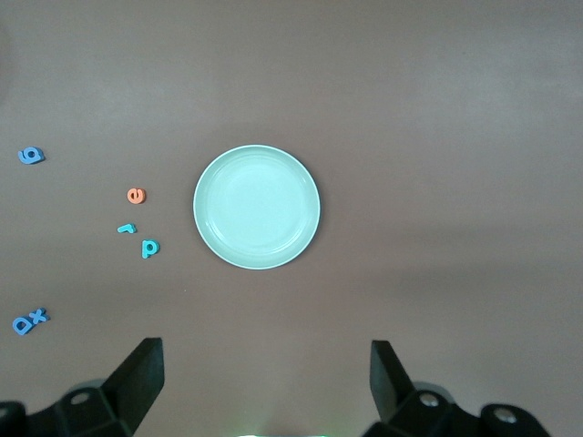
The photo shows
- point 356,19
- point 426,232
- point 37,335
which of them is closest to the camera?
point 356,19

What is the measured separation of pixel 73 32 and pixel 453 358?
826 mm

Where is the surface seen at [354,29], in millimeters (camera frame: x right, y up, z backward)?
(92, 287, -527)

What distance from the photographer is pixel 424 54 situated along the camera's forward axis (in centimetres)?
53.2

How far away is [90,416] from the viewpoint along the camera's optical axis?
0.098 m

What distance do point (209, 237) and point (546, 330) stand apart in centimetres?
60.7

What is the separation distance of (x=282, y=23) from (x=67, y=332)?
0.642 meters

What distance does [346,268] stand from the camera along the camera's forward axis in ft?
1.965

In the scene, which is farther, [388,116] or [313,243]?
[313,243]

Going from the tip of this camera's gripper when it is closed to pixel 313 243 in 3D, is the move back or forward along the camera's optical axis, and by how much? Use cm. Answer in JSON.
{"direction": "forward", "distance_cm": 42.7}

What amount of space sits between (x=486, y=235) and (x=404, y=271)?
15.0 centimetres

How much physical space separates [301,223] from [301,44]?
27.6 centimetres

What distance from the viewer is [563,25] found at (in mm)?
523

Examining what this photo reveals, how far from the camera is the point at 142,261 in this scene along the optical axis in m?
0.601

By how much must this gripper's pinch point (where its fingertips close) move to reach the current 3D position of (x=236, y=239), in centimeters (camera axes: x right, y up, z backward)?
(-8.4, 2.7, -42.1)

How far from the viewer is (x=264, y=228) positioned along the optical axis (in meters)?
0.582

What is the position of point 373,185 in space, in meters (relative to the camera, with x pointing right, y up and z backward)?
(0.130, 0.056, -0.572)

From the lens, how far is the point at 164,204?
0.581 metres

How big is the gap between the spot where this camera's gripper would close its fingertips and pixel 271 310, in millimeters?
464

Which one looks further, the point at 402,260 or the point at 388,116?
the point at 402,260

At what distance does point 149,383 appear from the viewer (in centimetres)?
13.5

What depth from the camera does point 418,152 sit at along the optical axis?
561mm

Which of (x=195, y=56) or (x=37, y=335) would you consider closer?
(x=195, y=56)

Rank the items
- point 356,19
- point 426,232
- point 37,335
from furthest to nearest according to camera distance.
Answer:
1. point 37,335
2. point 426,232
3. point 356,19

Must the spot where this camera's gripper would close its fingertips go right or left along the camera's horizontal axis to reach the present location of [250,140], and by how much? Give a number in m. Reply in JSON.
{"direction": "left", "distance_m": 0.059}

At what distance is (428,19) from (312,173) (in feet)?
0.941

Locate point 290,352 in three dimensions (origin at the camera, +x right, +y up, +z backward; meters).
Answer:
(-0.007, -0.238, -0.631)
